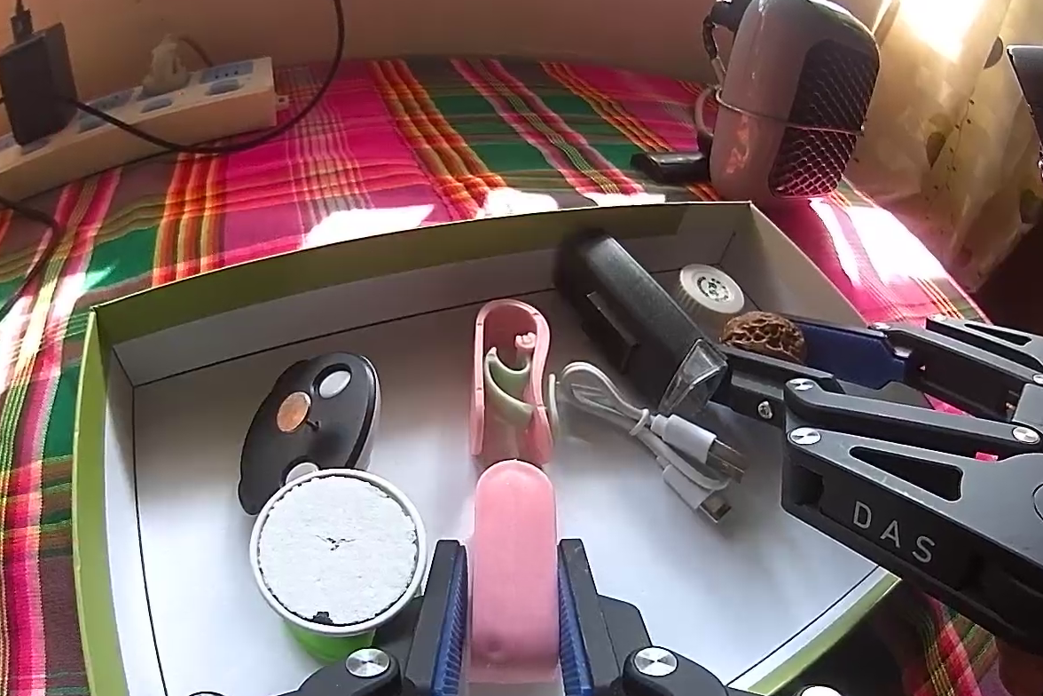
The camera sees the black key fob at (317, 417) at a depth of 0.125 metres.
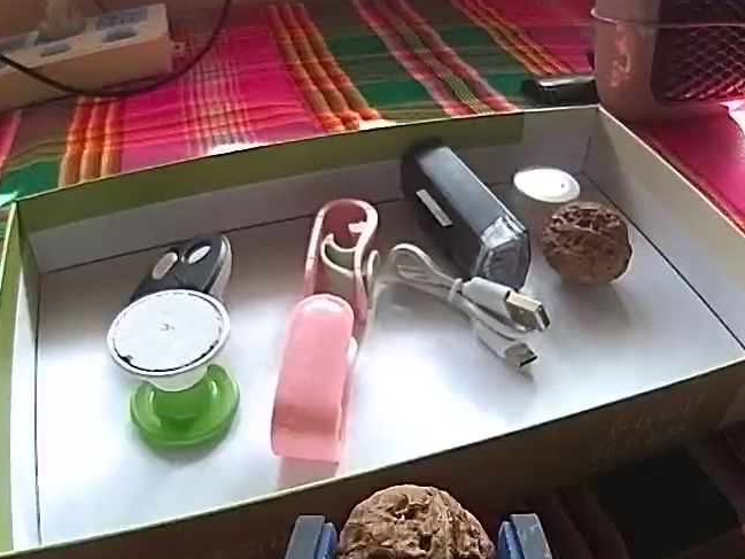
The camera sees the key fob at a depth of 0.219 metres.
